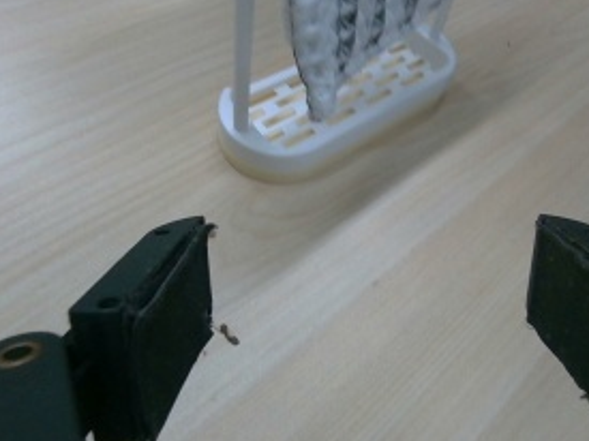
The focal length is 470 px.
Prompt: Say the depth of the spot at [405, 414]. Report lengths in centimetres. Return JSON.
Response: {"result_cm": 19.8}

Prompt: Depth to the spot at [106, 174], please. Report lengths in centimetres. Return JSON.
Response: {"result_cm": 24.9}

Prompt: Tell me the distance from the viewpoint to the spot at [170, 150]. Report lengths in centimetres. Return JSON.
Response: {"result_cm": 26.1}

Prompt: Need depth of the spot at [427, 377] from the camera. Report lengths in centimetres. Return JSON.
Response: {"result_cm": 20.7}

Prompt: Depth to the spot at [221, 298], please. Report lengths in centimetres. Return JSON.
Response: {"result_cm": 21.8}

